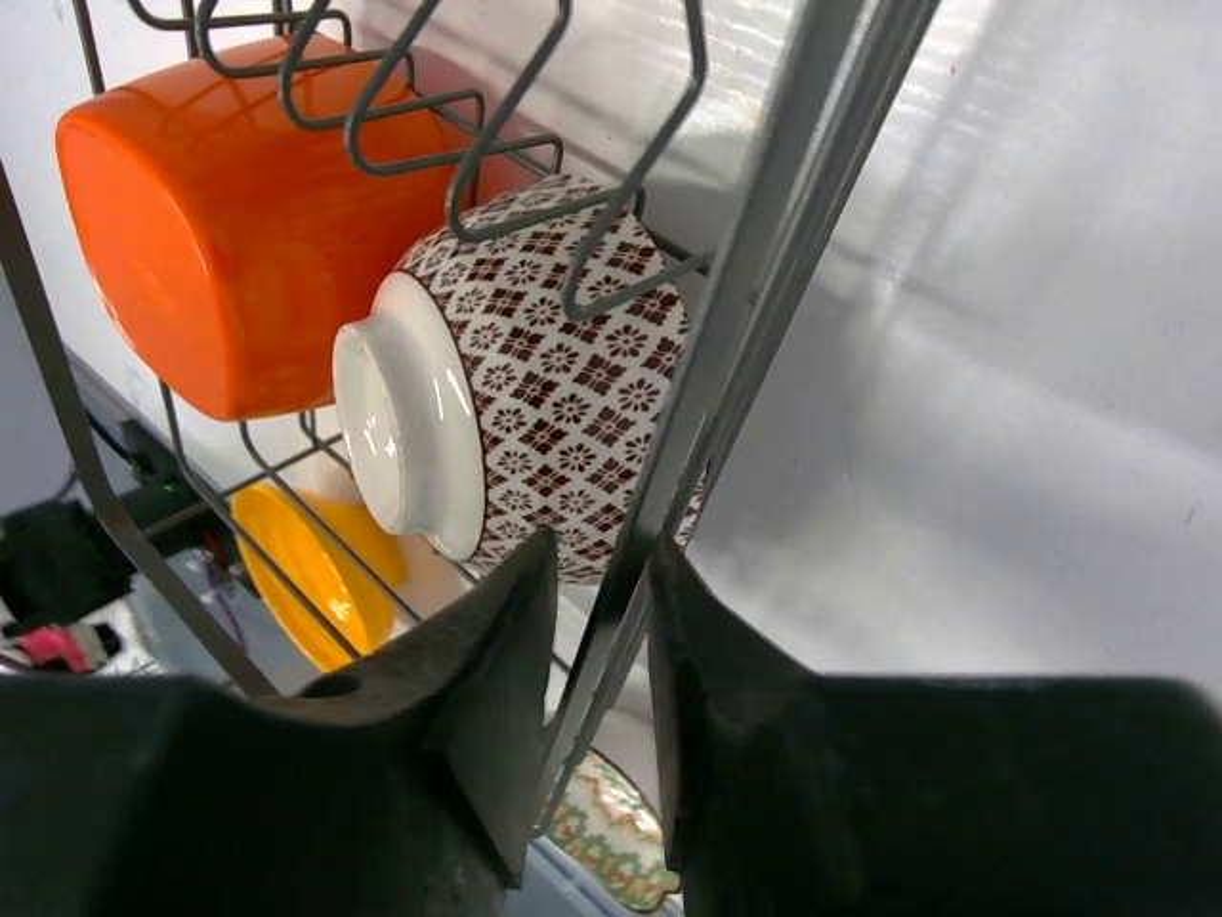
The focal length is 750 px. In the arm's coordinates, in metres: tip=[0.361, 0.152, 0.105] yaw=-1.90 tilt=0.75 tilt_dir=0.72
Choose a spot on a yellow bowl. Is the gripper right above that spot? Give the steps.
Yellow bowl: at (340, 591)
Going straight down, the gripper lands at: (811, 394)
Error right in the picture ≈ -0.253 m
Error up in the picture ≈ -0.189 m
Picture right, in the arm's axes = (cos(yaw), sin(yaw)) = (cos(-1.90), sin(-1.90)) = (-0.323, -0.946)
Picture up, in the arm's axes = (-sin(yaw), cos(yaw)) = (0.946, -0.323)
Move = error right × picture right + error up × picture up = -0.253 × (-0.323, -0.946) + (-0.189) × (0.946, -0.323) = (-0.097, 0.300) m
Target = tip + move = (0.361, 0.152) + (-0.097, 0.300) = (0.264, 0.452) m
Distance to move = √((-0.097)² + 0.300²) = 0.315 m
Lined up (within 0.02 m)? 0.315 ≥ 0.02, so no
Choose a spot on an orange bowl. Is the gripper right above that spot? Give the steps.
Orange bowl: at (235, 237)
Going straight down, the gripper lands at: (811, 394)
Error right in the picture ≈ -0.114 m
Error up in the picture ≈ 0.044 m
Picture right, in the arm's axes = (cos(yaw), sin(yaw)) = (cos(-1.90), sin(-1.90)) = (-0.323, -0.946)
Picture up, in the arm's axes = (-sin(yaw), cos(yaw)) = (0.946, -0.323)
Move = error right × picture right + error up × picture up = -0.114 × (-0.323, -0.946) + 0.044 × (0.946, -0.323) = (0.078, 0.094) m
Target = tip + move = (0.361, 0.152) + (0.078, 0.094) = (0.439, 0.246) m
Distance to move = √(0.078² + 0.094²) = 0.122 m
Lined up (within 0.02 m)? 0.122 ≥ 0.02, so no
